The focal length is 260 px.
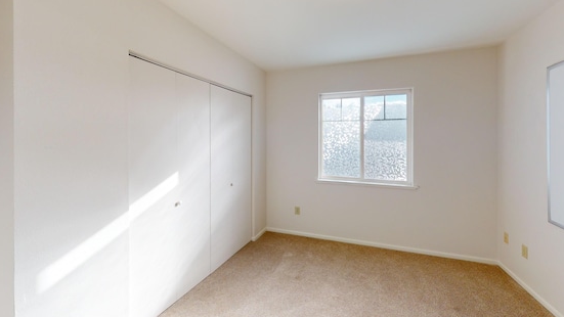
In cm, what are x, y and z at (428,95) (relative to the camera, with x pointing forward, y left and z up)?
(314, -174, 75)

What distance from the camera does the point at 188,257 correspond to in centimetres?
236

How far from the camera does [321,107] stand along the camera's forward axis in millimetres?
3736

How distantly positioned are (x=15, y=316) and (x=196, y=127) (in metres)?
1.68

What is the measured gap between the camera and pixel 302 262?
9.64ft

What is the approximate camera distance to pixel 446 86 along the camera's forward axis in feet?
10.1

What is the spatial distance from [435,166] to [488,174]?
1.74 feet

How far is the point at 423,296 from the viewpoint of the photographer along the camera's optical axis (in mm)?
2271

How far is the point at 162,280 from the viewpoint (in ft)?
6.72

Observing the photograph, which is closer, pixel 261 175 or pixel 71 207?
pixel 71 207

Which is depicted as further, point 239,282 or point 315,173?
point 315,173

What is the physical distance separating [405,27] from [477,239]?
248cm

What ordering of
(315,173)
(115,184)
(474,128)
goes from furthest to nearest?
1. (315,173)
2. (474,128)
3. (115,184)

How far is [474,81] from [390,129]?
1.00 metres

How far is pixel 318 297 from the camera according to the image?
2265mm

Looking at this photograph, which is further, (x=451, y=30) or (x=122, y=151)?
(x=451, y=30)

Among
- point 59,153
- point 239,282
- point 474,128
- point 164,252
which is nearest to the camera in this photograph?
point 59,153

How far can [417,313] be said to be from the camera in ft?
6.66

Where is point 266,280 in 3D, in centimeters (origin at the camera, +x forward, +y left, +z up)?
(253, 16, -121)

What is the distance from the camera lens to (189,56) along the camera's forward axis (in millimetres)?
2315

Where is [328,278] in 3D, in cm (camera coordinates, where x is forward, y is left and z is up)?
(258, -46, -121)

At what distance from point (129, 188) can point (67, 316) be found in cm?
77

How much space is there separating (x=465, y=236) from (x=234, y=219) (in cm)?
273
